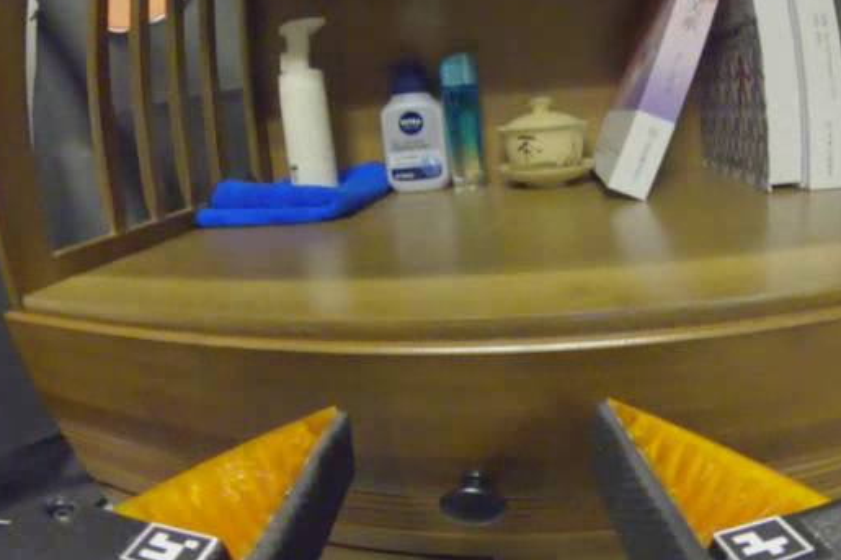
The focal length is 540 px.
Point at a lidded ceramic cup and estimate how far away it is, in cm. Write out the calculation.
Location: (542, 142)
Edge pixels: (498, 142), (590, 142)
Span in the image = 590 - 498 = 92 px
True span ≈ 7.8 cm
Distance from the camera = focal length · true span / span in the image = 540 · 7.8 / 92 = 45.8 cm
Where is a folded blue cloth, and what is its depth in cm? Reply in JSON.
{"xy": [289, 200], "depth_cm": 40.4}
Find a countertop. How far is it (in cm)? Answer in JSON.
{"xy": [534, 262], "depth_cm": 24.5}
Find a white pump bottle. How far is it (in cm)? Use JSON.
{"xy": [304, 108], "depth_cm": 46.0}
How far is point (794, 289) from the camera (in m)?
0.169
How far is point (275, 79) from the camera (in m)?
0.531
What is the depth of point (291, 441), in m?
0.124
